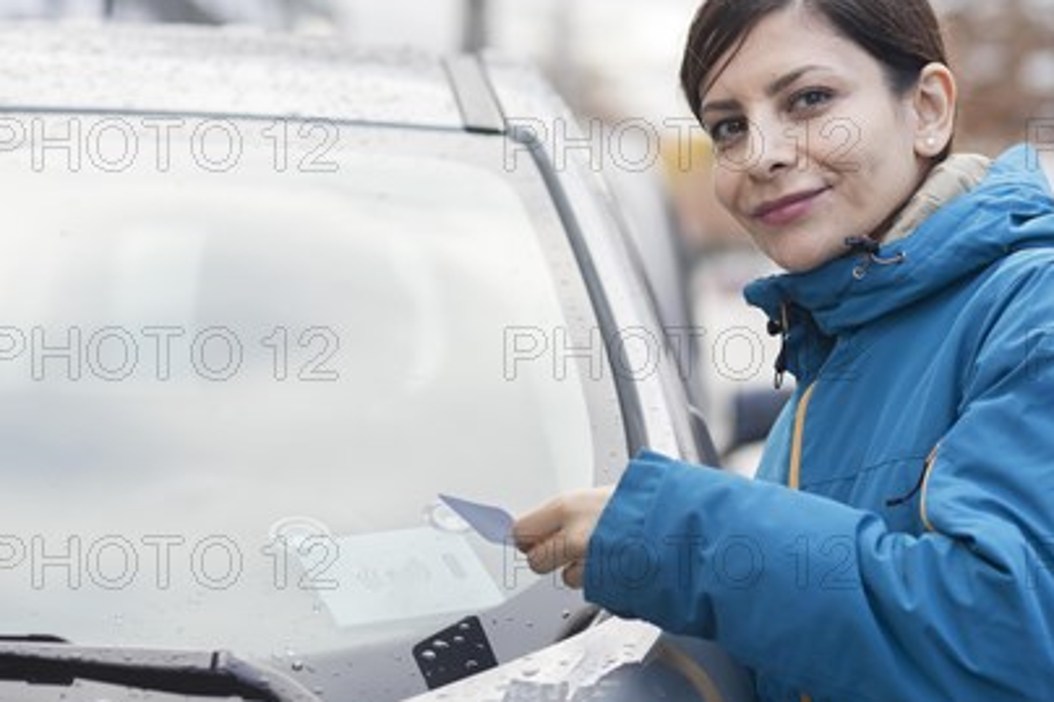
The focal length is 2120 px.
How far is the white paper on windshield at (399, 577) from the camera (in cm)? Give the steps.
Opposite edges: (306, 583), (486, 566)
True size ≈ 17.8 cm
Apparent size = sqrt((486 - 306)^2 + (583 - 566)^2) = 181 px
Distance = focal length * true size / apparent size = 2120 * 17.8 / 181 = 208.5 cm
